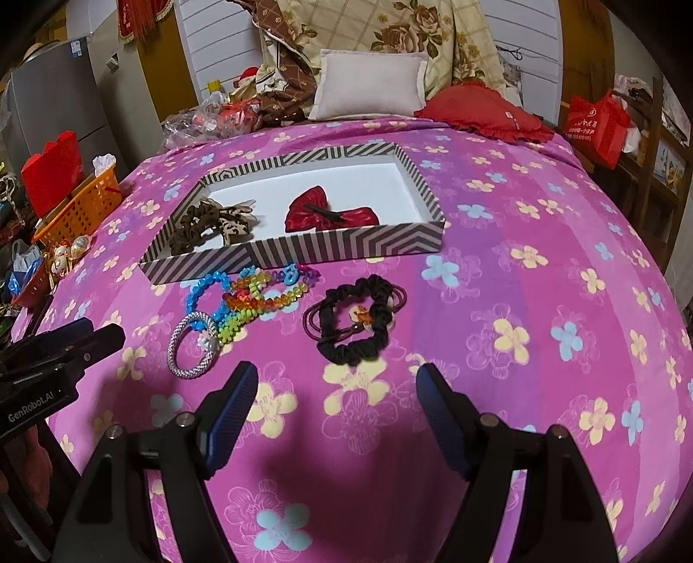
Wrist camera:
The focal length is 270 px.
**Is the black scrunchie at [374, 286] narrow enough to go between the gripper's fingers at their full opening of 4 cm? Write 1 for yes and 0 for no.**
0

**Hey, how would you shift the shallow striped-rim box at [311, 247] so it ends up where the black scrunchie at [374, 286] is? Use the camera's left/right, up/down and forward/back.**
right: 5.0 cm, down: 3.5 cm, back: 2.8 cm

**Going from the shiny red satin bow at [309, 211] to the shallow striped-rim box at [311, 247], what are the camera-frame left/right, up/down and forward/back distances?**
right: 0.7 cm, down: 4.8 cm, back: 4.6 cm

